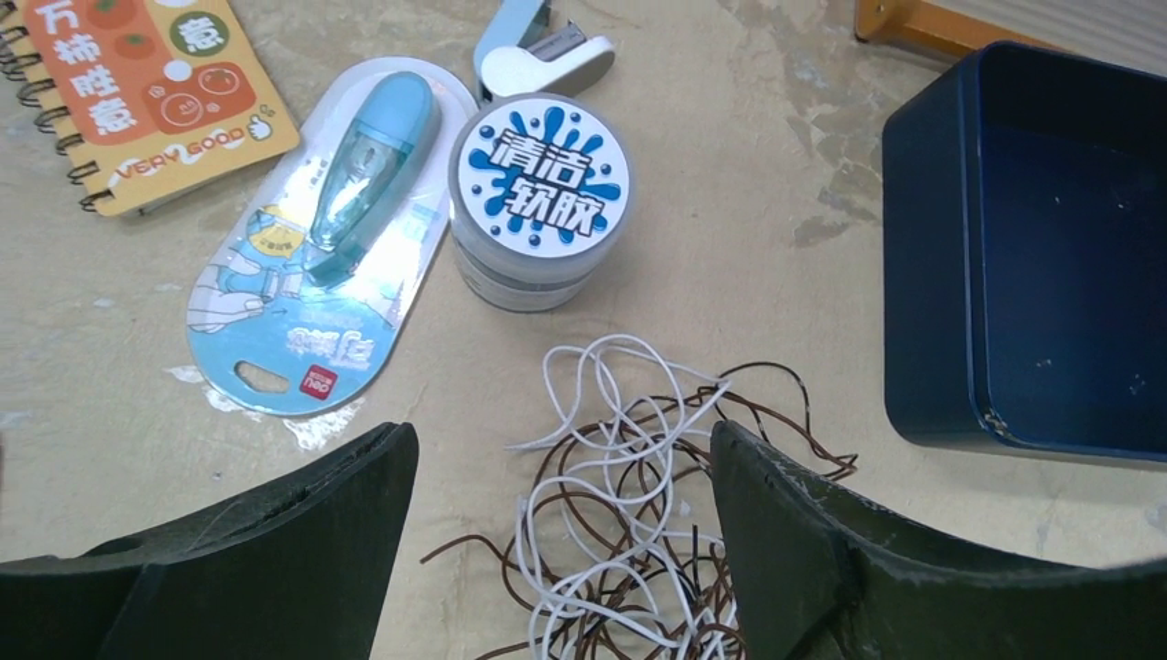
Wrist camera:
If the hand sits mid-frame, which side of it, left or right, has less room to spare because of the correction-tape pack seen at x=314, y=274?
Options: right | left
left
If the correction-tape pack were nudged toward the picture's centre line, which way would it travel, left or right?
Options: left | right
right
